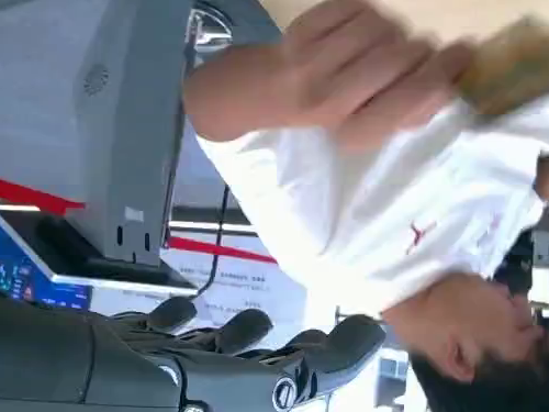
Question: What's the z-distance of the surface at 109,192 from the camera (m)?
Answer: approx. 1.09 m

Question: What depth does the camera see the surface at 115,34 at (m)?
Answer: approx. 1.22 m

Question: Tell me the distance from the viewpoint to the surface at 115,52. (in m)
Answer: approx. 1.20 m

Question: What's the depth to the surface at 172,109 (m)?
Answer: approx. 1.34 m

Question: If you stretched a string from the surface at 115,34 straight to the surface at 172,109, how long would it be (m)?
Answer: approx. 0.24 m

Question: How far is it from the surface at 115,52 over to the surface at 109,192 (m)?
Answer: approx. 0.38 m

